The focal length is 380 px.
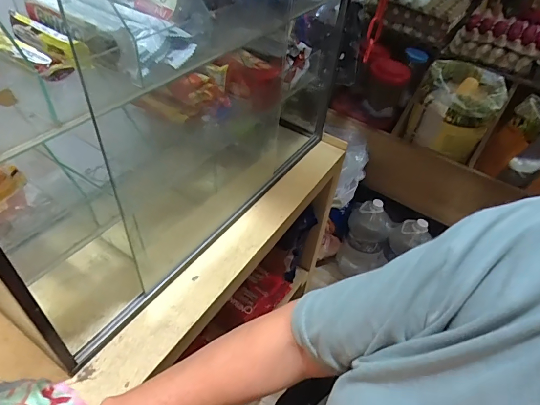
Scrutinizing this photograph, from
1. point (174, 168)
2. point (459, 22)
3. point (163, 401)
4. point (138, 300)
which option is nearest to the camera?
point (163, 401)

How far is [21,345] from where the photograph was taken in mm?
453

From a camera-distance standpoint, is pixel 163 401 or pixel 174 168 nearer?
pixel 163 401

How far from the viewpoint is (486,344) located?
0.217 m

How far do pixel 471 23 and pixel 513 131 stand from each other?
0.451 metres

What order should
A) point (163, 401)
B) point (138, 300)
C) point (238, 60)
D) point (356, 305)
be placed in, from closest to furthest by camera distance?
point (356, 305) → point (163, 401) → point (138, 300) → point (238, 60)

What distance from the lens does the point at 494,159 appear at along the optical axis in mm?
1278

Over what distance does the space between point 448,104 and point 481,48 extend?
0.263m

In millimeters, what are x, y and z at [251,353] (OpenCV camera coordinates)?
(-18, 145, 360)

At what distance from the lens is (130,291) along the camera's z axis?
51.4 centimetres

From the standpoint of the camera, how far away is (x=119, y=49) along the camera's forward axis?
364 mm

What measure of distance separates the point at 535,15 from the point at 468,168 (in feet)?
2.102

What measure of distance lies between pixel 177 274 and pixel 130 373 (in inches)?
5.76

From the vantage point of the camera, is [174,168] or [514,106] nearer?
[174,168]

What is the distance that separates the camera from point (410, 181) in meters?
1.440

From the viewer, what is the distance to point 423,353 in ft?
0.812

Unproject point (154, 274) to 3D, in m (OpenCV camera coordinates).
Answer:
(-0.166, 0.104, 0.541)

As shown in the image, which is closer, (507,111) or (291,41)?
(291,41)

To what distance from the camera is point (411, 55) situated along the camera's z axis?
1.459 meters

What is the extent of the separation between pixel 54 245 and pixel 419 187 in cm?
125.5

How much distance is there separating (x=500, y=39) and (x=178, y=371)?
147.9 cm

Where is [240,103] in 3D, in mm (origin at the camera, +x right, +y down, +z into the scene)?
(-48, -158, 606)

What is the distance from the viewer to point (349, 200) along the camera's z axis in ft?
4.568
